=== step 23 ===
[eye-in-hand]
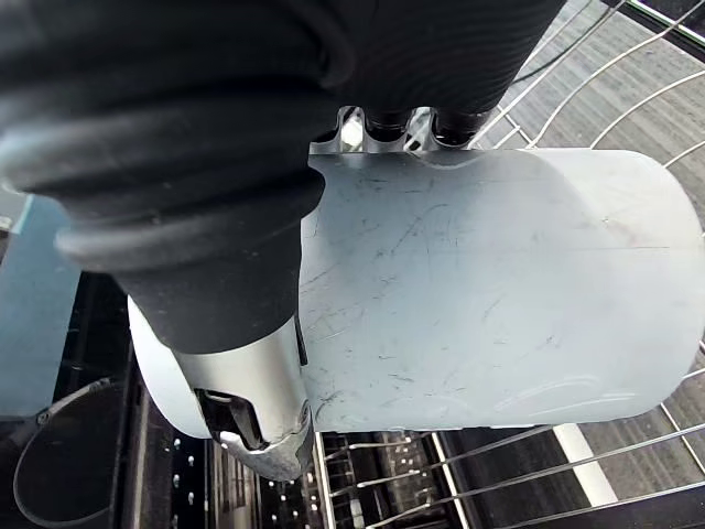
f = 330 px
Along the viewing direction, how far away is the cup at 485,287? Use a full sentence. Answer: From the viewpoint of this photo, the cup at 485,287 is 8.2 cm away.
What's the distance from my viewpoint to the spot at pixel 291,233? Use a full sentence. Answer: The depth at the spot at pixel 291,233 is 6.4 cm.
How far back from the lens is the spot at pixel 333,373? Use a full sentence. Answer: Seen from the camera, the spot at pixel 333,373 lies at a depth of 8.4 cm.
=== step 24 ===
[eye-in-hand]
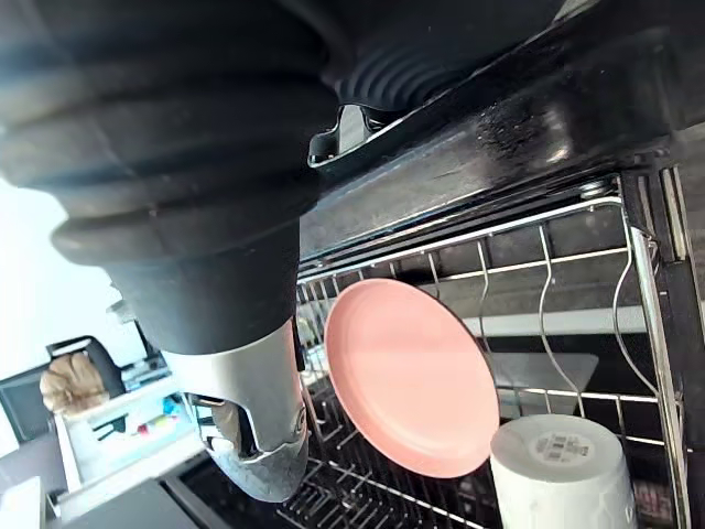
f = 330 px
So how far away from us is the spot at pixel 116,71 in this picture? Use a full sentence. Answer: Along the camera's viewing axis, the spot at pixel 116,71 is 7.8 cm out.
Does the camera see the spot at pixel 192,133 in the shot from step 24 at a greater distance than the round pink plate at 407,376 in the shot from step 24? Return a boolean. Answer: false
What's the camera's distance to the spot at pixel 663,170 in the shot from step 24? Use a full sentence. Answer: The estimated depth of the spot at pixel 663,170 in the shot from step 24 from the camera is 15.3 cm.
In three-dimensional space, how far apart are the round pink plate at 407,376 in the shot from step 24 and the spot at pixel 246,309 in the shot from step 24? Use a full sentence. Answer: In the real scene, the round pink plate at 407,376 in the shot from step 24 and the spot at pixel 246,309 in the shot from step 24 are separated by 28.2 cm, point to point.
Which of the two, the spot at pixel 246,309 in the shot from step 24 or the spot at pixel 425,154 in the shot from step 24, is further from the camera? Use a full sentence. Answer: Comparing the spot at pixel 425,154 in the shot from step 24 and the spot at pixel 246,309 in the shot from step 24, the more distant object is the spot at pixel 425,154 in the shot from step 24.
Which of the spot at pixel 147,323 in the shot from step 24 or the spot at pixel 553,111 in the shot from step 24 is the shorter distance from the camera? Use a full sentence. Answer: Depth-wise, of the spot at pixel 147,323 in the shot from step 24 and the spot at pixel 553,111 in the shot from step 24, the nearer is the spot at pixel 147,323 in the shot from step 24.
